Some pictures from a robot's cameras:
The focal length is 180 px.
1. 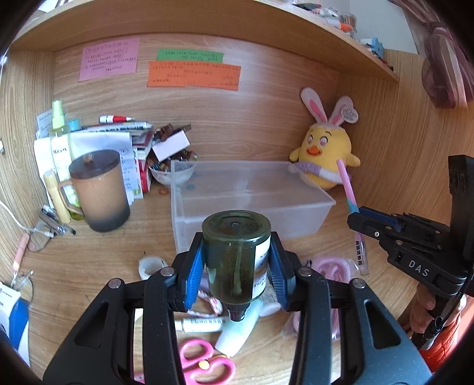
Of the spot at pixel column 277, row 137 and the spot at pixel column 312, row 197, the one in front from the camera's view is the spot at pixel column 312, row 197.
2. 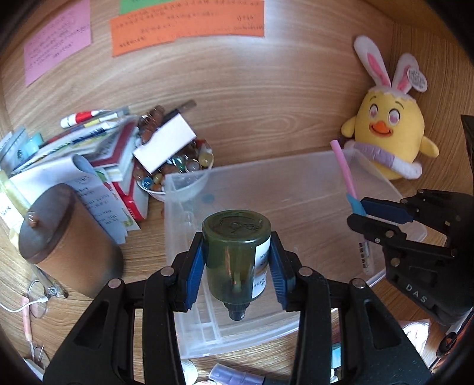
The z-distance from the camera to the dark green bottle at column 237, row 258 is 9.2 cm.
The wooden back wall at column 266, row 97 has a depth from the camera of 25.6 cm.
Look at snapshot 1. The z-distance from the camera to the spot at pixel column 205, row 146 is 43.5 cm.
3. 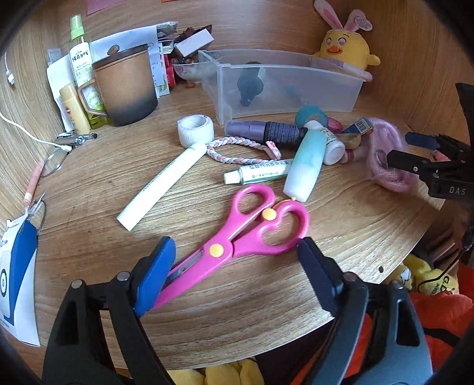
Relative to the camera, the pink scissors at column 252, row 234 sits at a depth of 11.9 cm.
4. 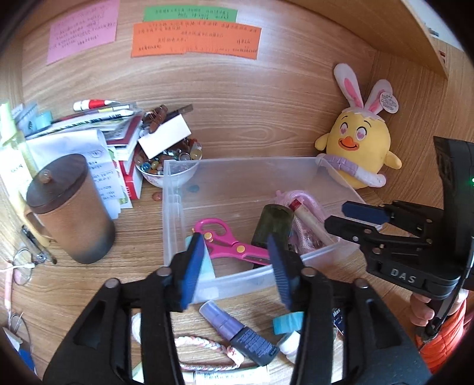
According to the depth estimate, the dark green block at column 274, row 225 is 20.4 cm from the camera.
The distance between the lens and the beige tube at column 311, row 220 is 21.0 cm.
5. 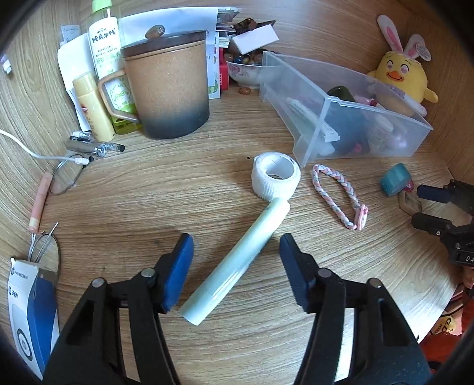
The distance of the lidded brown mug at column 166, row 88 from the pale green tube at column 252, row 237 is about 14.7 cm.
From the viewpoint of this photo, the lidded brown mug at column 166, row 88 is 14.0 cm away.
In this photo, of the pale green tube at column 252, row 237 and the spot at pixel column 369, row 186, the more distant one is the spot at pixel column 369, row 186.
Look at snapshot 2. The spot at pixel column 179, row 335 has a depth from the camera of 7.8 cm.
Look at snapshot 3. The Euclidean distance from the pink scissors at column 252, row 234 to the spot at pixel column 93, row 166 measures 20.7 cm.
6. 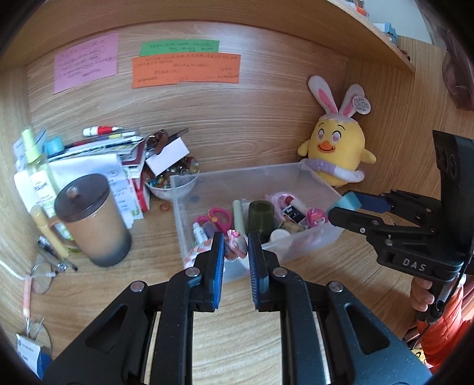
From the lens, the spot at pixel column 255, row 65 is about 30.8 cm away.
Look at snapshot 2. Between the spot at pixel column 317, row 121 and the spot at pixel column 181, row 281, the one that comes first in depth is the spot at pixel column 181, row 281.
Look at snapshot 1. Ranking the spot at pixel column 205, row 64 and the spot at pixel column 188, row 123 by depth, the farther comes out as the spot at pixel column 188, row 123.
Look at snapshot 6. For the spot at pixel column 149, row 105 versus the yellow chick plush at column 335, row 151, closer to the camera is the spot at pixel column 149, row 105.
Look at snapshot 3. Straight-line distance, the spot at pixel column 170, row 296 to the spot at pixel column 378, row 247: 16.3 cm.
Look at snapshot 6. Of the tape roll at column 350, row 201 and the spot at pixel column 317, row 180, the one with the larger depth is the spot at pixel column 317, row 180.
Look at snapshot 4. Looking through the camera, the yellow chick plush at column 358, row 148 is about 28.9 cm away.
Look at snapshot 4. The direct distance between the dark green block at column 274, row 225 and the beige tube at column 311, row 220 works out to 5.0 cm.
